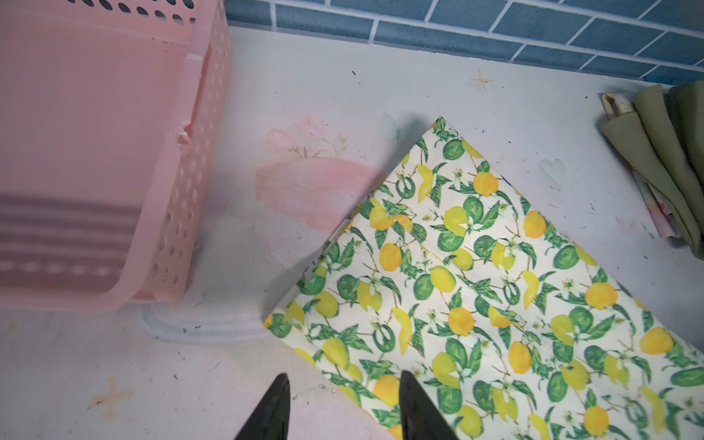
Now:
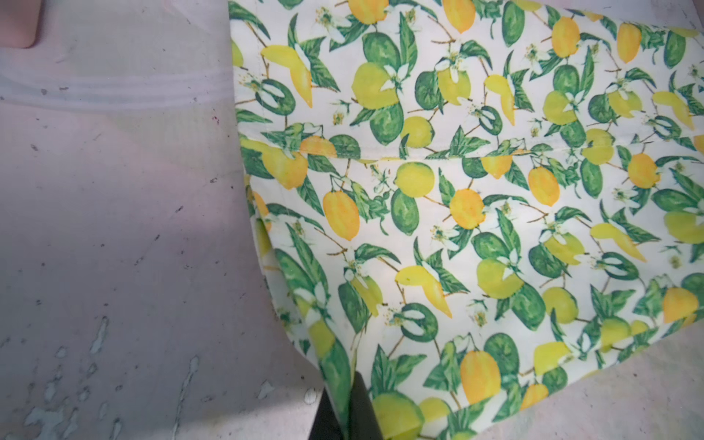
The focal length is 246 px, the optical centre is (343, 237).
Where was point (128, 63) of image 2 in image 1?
[241, 303]
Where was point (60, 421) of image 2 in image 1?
out of view
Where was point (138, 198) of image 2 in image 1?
[241, 416]
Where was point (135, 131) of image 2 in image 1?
[243, 358]
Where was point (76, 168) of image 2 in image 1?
[201, 392]
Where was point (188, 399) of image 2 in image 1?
out of view
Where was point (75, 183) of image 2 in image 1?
[199, 404]
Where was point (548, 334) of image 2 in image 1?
out of view
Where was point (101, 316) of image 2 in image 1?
out of view
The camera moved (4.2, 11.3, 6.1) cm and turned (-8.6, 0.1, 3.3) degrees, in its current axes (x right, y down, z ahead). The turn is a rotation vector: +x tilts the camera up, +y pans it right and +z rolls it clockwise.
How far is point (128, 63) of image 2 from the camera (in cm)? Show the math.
Same point in image 1: (241, 303)
Lens distortion: small, but non-square pixels can throw off triangulation
Estimated depth ~ 13.6 cm
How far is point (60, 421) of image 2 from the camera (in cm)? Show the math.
Same point in image 1: out of view, so can't triangulate
Estimated depth ~ 11.1 cm
